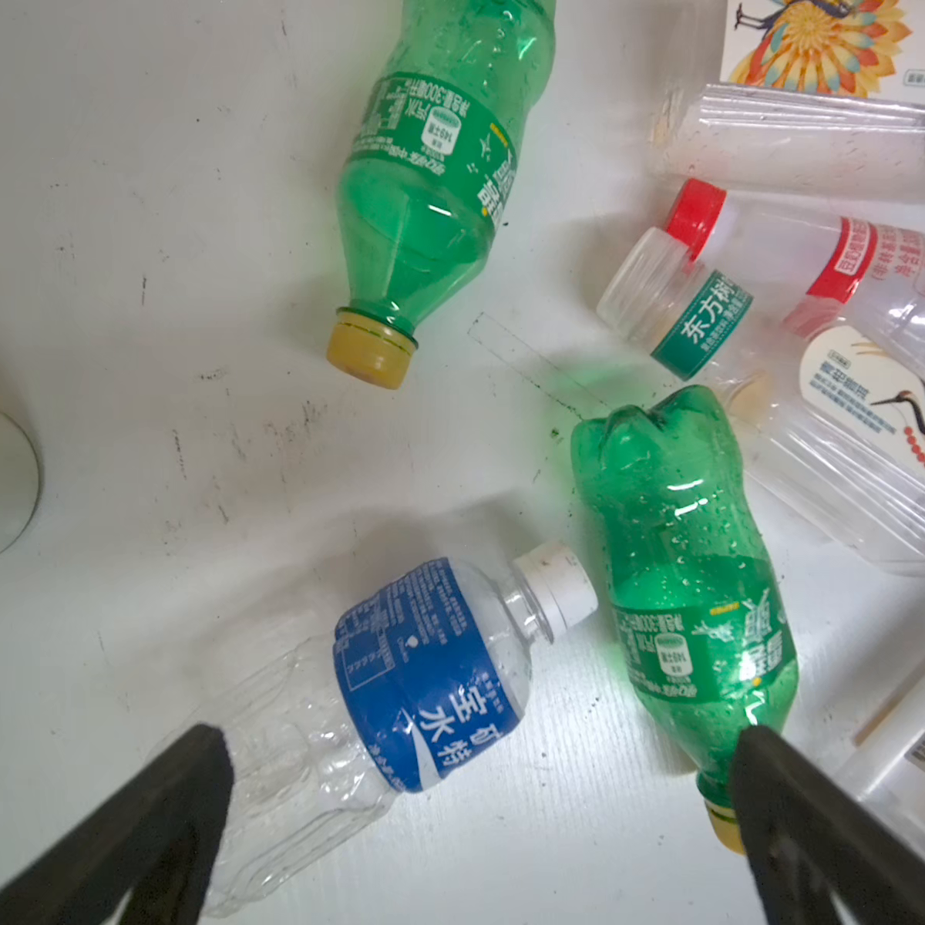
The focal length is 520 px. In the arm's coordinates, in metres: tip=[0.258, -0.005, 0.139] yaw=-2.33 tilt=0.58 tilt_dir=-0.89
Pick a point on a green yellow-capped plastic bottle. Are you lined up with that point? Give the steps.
Green yellow-capped plastic bottle: at (435, 156)
Going straight down, the gripper lands at: (459, 661)
Gap right in the picture ≈ -0.008 m
Gap up in the picture ≈ 0.157 m
Picture right, in the arm's axes = (cos(yaw), sin(yaw)) = (cos(-2.33), sin(-2.33)) = (-0.688, -0.725)
Picture up, in the arm's axes = (-sin(yaw), cos(yaw)) = (0.725, -0.688)
Move = gap right * picture right + gap up * picture up = -0.008 * (-0.688, -0.725) + 0.157 * (0.725, -0.688) = (0.119, -0.102) m
New position = tip + move = (0.258, -0.005) + (0.119, -0.102) = (0.377, -0.107) m
Distance to move = sqrt(0.119^2 + (-0.102)^2) = 0.157 m
Lined up (within 0.02 m)? 0.157 >= 0.02, so no
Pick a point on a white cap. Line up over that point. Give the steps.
White cap: at (553, 573)
Going straight down, the gripper lands at: (459, 661)
Gap right in the picture ≈ 0.035 m
Gap up in the picture ≈ 0.024 m
Picture right, in the arm's axes = (cos(yaw), sin(yaw)) = (cos(-2.33), sin(-2.33)) = (-0.688, -0.725)
Picture up, in the arm's axes = (-sin(yaw), cos(yaw)) = (0.725, -0.688)
Move = gap right * picture right + gap up * picture up = 0.035 * (-0.688, -0.725) + 0.024 * (0.725, -0.688) = (-0.007, -0.042) m
New position = tip + move = (0.258, -0.005) + (-0.007, -0.042) = (0.251, -0.047) m
Distance to move = sqrt((-0.007)^2 + (-0.042)^2) = 0.043 m
Lined up to begin with (within 0.02 m)? 0.043 >= 0.02, so no
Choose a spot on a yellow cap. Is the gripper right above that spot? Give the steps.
Yellow cap: at (373, 348)
Going straight down, the gripper lands at: (459, 661)
Gap right in the picture ≈ -0.030 m
Gap up in the picture ≈ 0.100 m
Picture right, in the arm's axes = (cos(yaw), sin(yaw)) = (cos(-2.33), sin(-2.33)) = (-0.688, -0.725)
Picture up, in the arm's axes = (-sin(yaw), cos(yaw)) = (0.725, -0.688)
Move = gap right * picture right + gap up * picture up = -0.030 * (-0.688, -0.725) + 0.100 * (0.725, -0.688) = (0.093, -0.047) m
New position = tip + move = (0.258, -0.005) + (0.093, -0.047) = (0.351, -0.052) m
Distance to move = sqrt(0.093^2 + (-0.047)^2) = 0.104 m
Lined up (within 0.02 m)? 0.104 >= 0.02, so no
